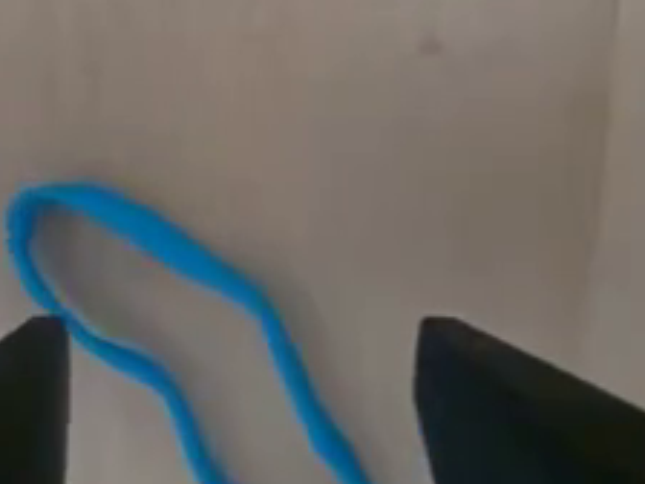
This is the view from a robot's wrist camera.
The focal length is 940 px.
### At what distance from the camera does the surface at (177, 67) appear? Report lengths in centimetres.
13.6 centimetres

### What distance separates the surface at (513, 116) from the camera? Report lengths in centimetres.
14.1 centimetres

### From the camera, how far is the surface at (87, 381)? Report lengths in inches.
5.8 inches

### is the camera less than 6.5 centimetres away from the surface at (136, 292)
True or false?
false

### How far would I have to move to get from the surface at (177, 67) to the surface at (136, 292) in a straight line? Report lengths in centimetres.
3.5 centimetres

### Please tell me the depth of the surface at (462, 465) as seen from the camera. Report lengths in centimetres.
9.9 centimetres

